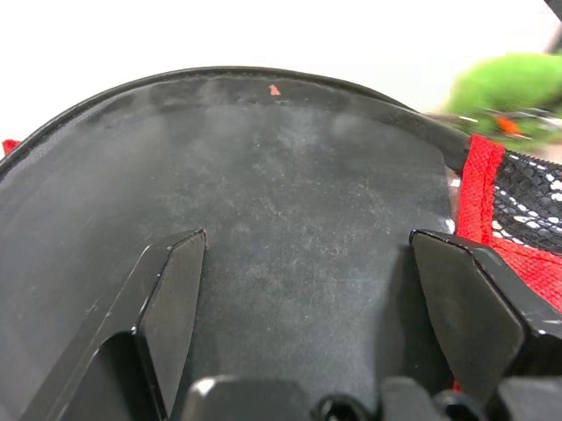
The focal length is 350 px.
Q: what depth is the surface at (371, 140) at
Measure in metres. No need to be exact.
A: 0.16 m
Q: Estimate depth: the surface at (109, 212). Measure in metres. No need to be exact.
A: 0.13 m
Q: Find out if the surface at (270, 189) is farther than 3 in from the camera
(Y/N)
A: Y
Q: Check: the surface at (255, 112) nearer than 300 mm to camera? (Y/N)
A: Y
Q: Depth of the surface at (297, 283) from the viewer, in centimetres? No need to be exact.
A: 11 cm
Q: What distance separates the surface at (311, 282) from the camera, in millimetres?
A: 110 mm
